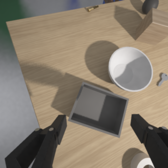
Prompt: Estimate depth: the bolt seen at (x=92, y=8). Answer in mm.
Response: 250

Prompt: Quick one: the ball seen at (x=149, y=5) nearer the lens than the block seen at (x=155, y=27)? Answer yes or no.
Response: no

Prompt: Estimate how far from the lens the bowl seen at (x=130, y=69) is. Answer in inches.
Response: 8.7

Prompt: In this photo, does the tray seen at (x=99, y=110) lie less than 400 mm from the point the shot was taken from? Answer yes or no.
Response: yes

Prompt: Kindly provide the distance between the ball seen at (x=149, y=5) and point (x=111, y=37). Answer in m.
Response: 0.142

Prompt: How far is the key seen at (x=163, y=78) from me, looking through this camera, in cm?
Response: 22.2

